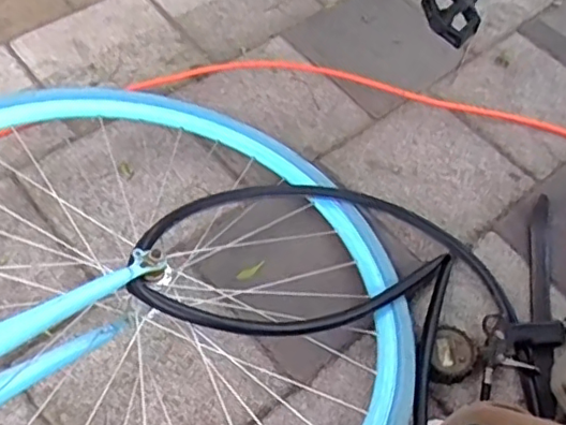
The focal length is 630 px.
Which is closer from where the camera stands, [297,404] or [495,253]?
[297,404]

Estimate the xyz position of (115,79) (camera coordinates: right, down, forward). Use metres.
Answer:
(-0.271, -0.215, 1.049)

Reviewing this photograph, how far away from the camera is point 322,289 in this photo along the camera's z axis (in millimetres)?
809

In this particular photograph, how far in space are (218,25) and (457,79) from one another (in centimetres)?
42.6

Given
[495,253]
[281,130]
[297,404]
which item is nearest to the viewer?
[297,404]

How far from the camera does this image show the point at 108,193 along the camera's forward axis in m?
0.92

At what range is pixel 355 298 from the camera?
0.81 m

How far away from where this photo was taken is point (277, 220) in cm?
89.1

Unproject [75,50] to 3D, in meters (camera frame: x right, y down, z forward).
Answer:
(-0.340, -0.265, 1.067)

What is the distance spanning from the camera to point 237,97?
1020 millimetres

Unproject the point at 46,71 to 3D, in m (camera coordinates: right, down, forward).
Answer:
(-0.379, -0.227, 1.049)

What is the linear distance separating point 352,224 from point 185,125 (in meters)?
0.28

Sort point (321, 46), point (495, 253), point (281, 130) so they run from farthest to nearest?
point (321, 46), point (281, 130), point (495, 253)

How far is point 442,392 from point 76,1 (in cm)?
88.3

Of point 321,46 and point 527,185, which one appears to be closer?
point 527,185

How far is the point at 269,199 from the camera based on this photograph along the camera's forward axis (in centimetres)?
89.8

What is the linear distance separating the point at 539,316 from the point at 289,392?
0.35 meters

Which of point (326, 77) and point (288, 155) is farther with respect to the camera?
point (326, 77)

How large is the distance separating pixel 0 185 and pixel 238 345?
0.42 metres

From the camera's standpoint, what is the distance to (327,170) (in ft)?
3.13

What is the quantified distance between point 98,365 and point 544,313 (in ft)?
1.92

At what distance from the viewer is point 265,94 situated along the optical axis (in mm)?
1027

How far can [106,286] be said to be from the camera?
2.169 ft
